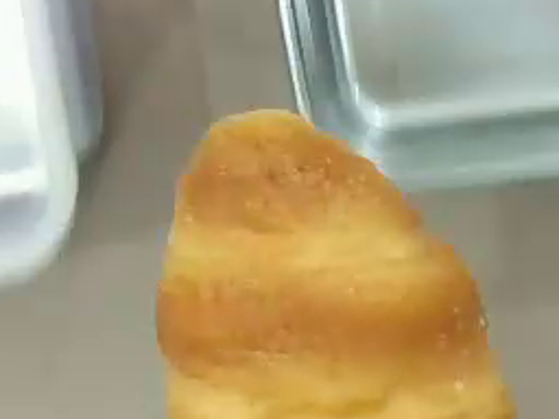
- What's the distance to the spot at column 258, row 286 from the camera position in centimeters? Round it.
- 10 centimetres.
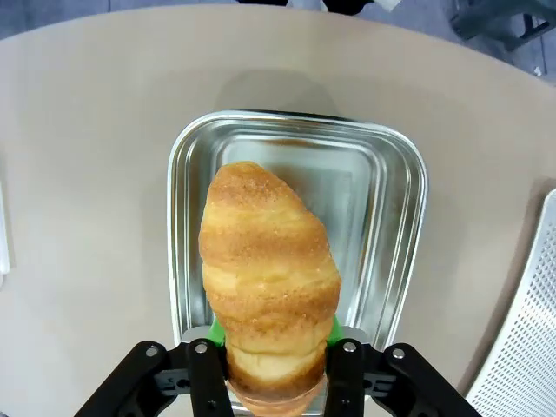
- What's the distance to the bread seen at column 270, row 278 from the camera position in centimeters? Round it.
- 10 centimetres.
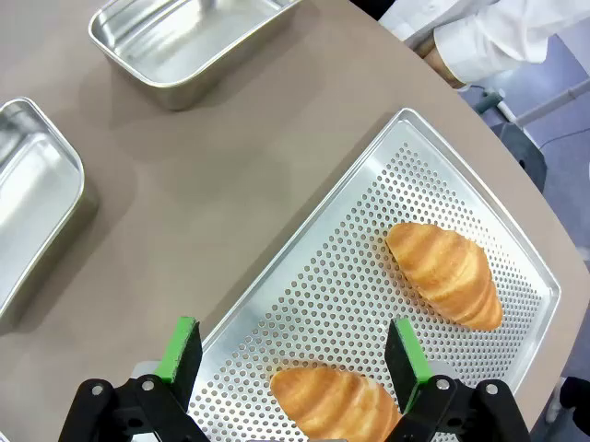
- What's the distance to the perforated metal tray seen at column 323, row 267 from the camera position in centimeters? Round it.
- 27 centimetres.
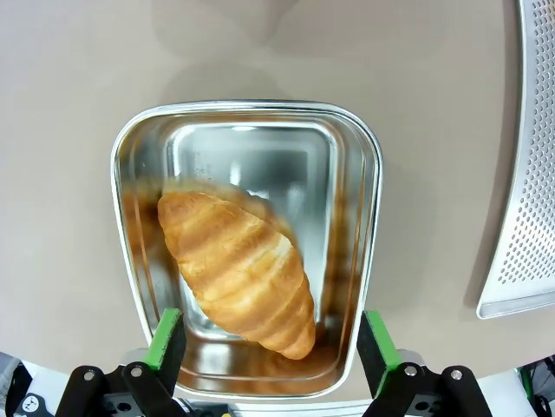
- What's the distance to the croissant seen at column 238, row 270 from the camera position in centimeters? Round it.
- 17 centimetres.
